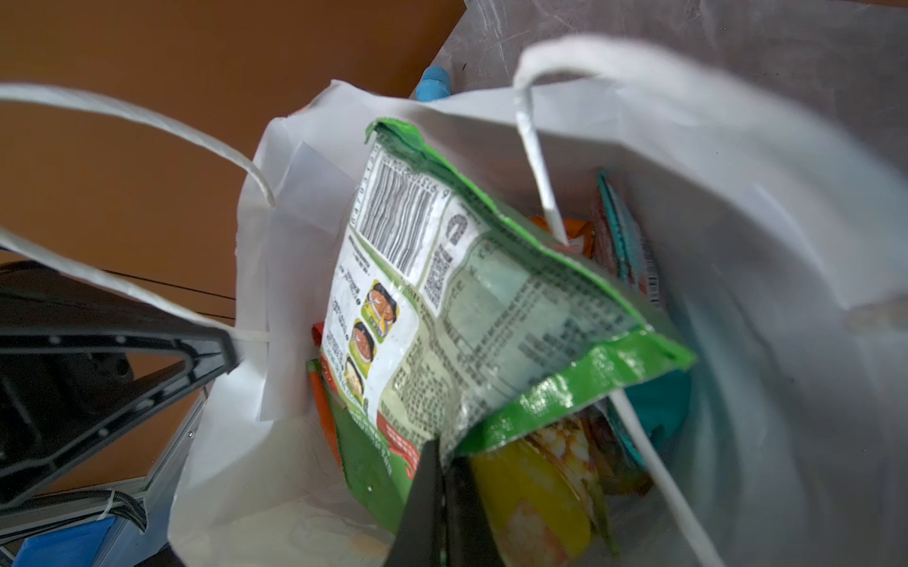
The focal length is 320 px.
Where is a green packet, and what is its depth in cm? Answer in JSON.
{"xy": [484, 331], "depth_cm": 8.3}
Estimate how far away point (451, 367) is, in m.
0.09
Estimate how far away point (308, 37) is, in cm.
42.3
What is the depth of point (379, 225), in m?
0.12
